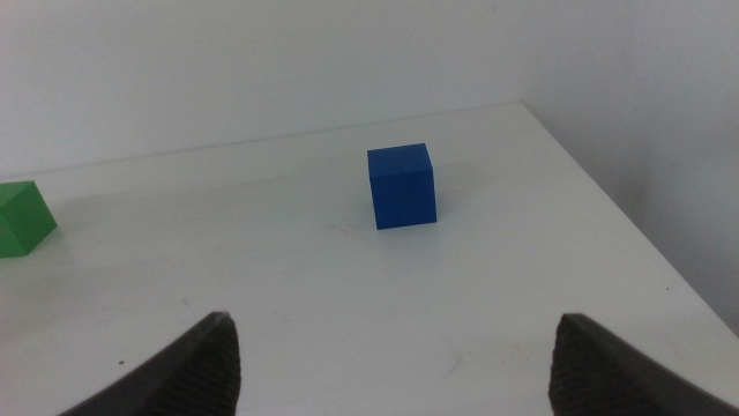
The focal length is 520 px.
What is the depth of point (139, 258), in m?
0.444
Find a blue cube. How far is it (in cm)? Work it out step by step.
Pixel: (403, 186)
Edge pixels: (397, 147), (408, 226)
Size in the image = √((408 - 397)² + (226 - 147)²) = 80 px
Actual size ≈ 6.8 cm
Distance from the camera = focal length · actual size / size in the image = 520 · 6.8 / 80 = 44.2 cm
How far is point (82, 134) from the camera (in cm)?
62.9
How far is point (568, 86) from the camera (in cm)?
62.9
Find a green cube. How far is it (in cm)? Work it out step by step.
Pixel: (23, 217)
Edge pixels: (28, 182), (28, 253)
Size in the image = 253 - 182 = 71 px
Actual size ≈ 6.7 cm
Distance from the camera = focal length · actual size / size in the image = 520 · 6.7 / 71 = 49.1 cm
